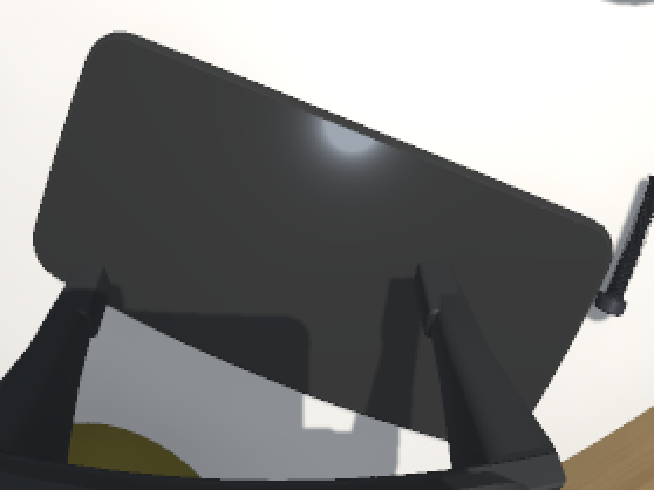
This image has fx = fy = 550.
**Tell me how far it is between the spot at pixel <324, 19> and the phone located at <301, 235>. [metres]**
Around 0.055 metres.

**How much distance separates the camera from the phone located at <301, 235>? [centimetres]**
Around 13.5 centimetres.

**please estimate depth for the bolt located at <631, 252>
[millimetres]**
Around 134 millimetres.

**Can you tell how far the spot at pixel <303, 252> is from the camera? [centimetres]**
Around 13.6 centimetres.

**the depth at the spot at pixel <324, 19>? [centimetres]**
Around 12.9 centimetres.

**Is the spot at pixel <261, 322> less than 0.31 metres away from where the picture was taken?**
Yes.

